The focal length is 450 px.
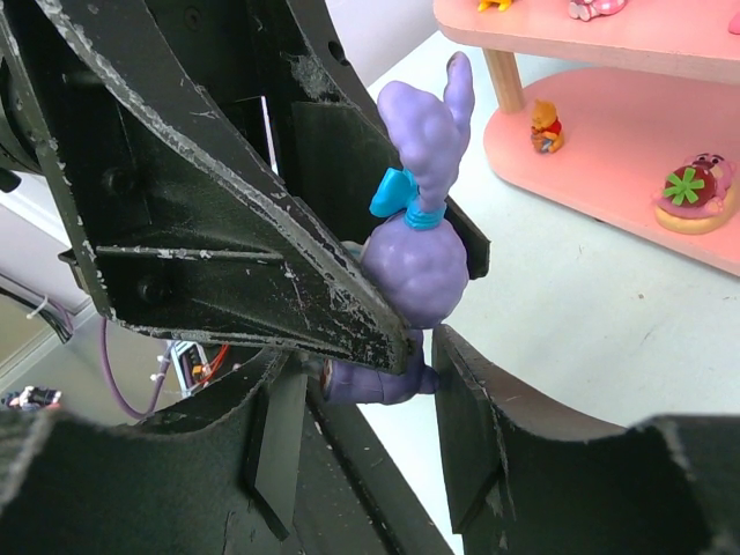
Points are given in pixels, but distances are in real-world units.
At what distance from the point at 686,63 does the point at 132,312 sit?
0.293 m

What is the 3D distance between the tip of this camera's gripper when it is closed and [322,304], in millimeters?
51

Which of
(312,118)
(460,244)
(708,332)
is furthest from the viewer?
(708,332)

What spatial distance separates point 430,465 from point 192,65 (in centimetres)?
33.6

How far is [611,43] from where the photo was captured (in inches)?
10.64

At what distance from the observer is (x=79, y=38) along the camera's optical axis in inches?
3.31

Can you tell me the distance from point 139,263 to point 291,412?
0.056 metres

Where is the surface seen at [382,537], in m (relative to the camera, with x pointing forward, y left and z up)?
(0.355, -0.006, -0.203)

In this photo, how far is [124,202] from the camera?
0.112m

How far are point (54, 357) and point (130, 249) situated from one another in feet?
2.586

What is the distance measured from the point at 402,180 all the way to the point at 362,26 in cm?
76.7

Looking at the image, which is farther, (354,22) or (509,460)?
(354,22)

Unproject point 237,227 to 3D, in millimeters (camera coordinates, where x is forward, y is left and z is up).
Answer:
(103, 31, 12)

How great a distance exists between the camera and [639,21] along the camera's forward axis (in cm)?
26.8

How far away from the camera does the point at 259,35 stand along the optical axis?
0.452 feet

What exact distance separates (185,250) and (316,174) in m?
0.054

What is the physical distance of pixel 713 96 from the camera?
0.410m

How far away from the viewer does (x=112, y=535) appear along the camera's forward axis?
0.142 ft

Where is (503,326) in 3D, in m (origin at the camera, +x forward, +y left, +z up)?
(0.409, -0.116, -0.042)

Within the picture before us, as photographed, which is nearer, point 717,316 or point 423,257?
point 423,257

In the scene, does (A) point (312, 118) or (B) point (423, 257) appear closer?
(B) point (423, 257)

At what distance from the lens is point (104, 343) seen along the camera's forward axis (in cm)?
67.8

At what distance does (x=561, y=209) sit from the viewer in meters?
0.451

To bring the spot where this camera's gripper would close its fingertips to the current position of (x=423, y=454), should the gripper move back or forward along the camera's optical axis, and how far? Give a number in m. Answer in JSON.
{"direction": "forward", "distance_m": 0.227}

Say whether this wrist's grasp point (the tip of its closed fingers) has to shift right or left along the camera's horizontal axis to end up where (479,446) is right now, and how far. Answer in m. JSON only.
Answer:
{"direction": "right", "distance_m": 0.020}

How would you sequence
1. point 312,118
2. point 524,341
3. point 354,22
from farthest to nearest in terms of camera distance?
point 354,22 → point 524,341 → point 312,118

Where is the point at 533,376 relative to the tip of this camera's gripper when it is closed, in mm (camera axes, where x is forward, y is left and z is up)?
(223, -132, -62)
